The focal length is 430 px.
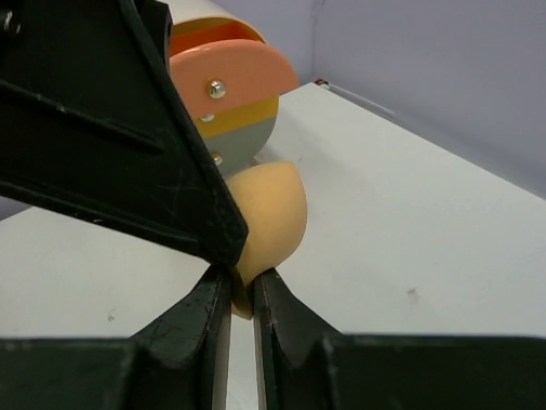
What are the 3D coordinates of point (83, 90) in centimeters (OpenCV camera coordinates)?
(-4.9, -3.0, 10.6)

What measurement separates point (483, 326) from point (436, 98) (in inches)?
16.61

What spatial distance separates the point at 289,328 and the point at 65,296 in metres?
0.52

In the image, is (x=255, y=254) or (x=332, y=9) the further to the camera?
(x=332, y=9)

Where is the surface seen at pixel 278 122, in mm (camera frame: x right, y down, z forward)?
(9, -152, 792)

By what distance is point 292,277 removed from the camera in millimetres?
526

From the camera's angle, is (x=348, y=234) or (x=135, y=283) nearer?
(x=135, y=283)

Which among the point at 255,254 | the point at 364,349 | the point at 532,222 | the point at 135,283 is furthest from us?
the point at 532,222

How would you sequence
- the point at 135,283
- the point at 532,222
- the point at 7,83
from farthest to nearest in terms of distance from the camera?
the point at 532,222
the point at 135,283
the point at 7,83

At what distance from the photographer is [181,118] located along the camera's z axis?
4.31 inches

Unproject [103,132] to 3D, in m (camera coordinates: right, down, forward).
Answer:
(-0.044, -0.019, 0.108)

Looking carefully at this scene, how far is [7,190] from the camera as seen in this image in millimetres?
102

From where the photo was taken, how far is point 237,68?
0.50m

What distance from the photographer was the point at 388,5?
73.6 centimetres

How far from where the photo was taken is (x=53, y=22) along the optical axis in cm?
10.3

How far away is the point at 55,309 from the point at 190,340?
0.51 meters

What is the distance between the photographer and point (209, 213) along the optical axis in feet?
0.38

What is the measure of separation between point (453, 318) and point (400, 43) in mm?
492

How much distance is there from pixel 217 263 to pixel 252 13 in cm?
78.7

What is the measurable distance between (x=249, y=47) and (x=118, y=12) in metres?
0.41

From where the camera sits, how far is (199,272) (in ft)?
1.77

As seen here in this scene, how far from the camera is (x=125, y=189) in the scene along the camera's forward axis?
0.364ft
